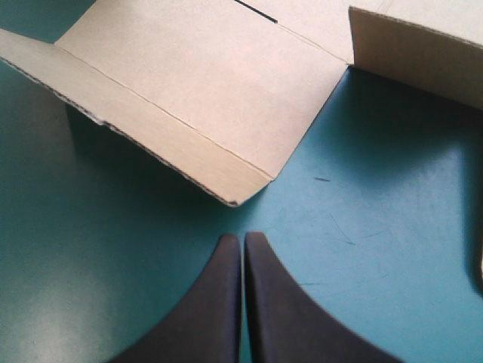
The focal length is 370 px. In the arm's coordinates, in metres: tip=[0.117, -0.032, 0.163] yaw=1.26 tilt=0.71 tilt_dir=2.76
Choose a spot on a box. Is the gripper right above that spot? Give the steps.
Box: pixel (196, 91)
Spot straight below the gripper: (232, 277)
Gap right in the picture ≈ -0.022 m
Gap up in the picture ≈ 0.123 m
Picture right, in the arm's axes = (cos(yaw), sin(yaw)) = (cos(1.26), sin(1.26)) = (0.306, 0.952)
Picture up, in the arm's axes = (-sin(yaw), cos(yaw)) = (-0.952, 0.306)
Move = gap right × picture right + gap up × picture up = -0.022 × (0.306, 0.952) + 0.123 × (-0.952, 0.306) = (-0.124, 0.017) m
Target = tip + move = (0.117, -0.032) + (-0.124, 0.017) = (-0.007, -0.015) m
Distance to move = √((-0.124)² + 0.017²) = 0.125 m
Lined up (within 0.02 m)? 0.125 ≥ 0.02, so no
